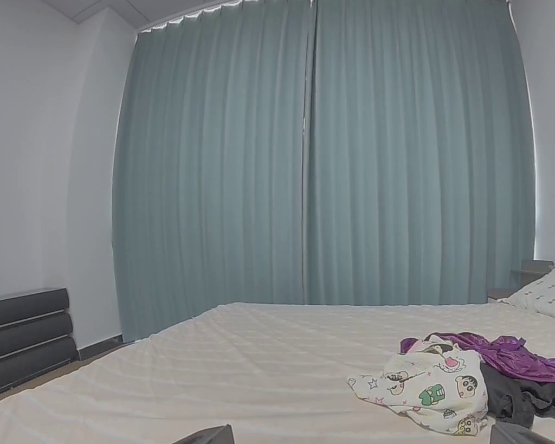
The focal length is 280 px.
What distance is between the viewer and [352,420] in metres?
0.38

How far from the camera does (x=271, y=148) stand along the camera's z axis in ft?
6.71

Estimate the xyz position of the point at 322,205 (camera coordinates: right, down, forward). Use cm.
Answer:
(29.5, -11.6, 189.1)

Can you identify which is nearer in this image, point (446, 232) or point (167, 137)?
point (446, 232)

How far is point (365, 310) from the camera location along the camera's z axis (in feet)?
4.24

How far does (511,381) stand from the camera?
0.35 meters

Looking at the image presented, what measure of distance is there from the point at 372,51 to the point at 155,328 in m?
2.71

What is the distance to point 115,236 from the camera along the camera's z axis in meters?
2.40

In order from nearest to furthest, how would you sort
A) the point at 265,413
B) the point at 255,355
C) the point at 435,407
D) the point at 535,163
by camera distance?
the point at 435,407 → the point at 265,413 → the point at 255,355 → the point at 535,163

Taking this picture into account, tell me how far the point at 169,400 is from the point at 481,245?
1.93 m

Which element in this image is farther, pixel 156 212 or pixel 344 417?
pixel 156 212

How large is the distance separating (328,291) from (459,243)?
0.95 m

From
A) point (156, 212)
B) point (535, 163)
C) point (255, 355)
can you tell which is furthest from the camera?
point (156, 212)

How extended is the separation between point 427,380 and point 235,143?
6.647ft

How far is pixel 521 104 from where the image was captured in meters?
1.54

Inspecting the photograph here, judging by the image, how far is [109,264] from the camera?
2350 millimetres

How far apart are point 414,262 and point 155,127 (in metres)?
2.30

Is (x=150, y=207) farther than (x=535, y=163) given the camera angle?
Yes

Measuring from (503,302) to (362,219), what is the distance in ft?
3.35

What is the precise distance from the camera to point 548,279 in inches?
39.90

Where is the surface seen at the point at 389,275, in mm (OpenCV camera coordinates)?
(724, 332, 1708)

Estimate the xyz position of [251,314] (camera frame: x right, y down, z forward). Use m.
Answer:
(-0.135, 0.432, 1.324)

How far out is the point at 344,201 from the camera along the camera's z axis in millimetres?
1851
